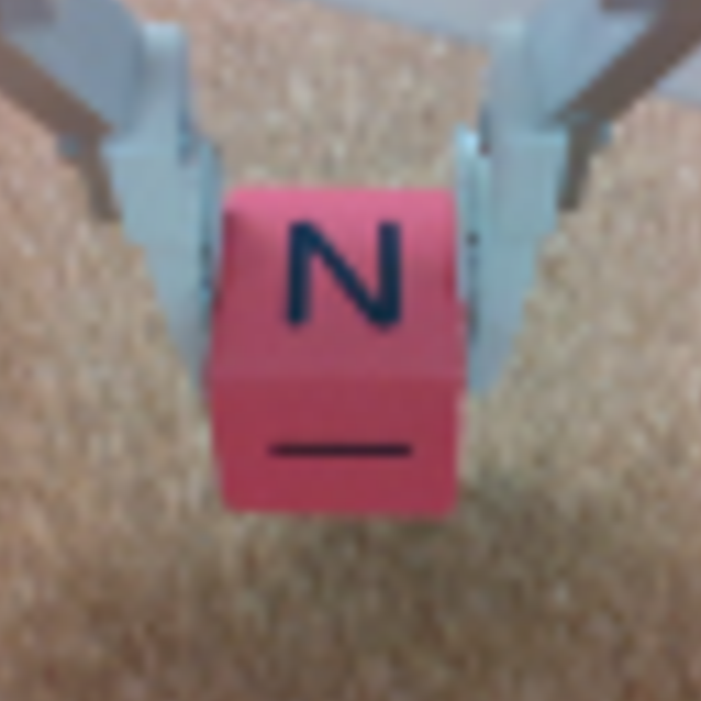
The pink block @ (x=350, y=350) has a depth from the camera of 17.2 cm.
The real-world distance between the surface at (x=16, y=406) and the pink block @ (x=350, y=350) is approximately 9.0 cm.
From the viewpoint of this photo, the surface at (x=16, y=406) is 23.2 cm away.
